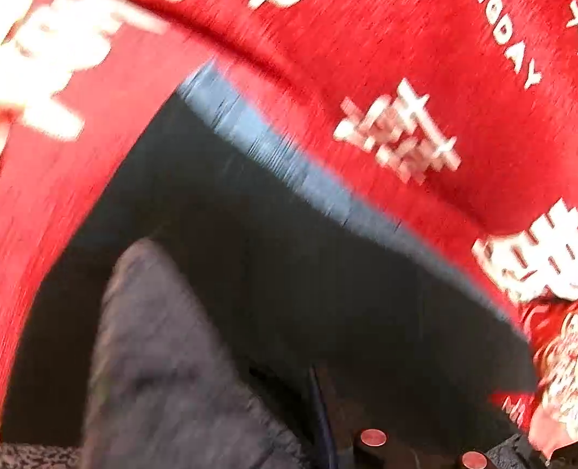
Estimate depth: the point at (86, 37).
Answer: 10 inches.
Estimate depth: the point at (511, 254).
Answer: 22 inches.
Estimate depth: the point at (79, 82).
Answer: 9 inches.
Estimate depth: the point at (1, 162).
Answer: 6 inches.
